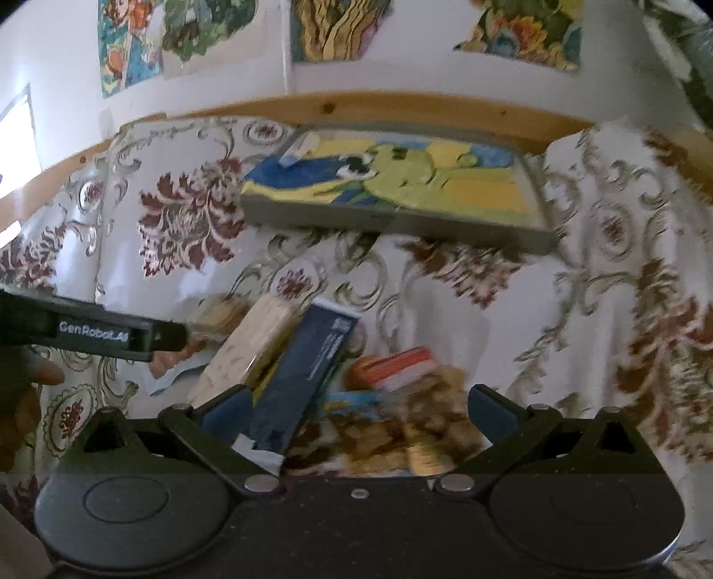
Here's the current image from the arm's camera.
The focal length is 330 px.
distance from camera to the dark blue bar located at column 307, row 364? 9.9 inches.
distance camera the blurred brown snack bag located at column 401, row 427 9.1 inches.
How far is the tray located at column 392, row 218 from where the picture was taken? 13.0 inches.
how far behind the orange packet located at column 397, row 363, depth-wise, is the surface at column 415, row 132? 8.9 inches.
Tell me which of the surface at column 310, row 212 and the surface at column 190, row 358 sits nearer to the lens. The surface at column 190, row 358.
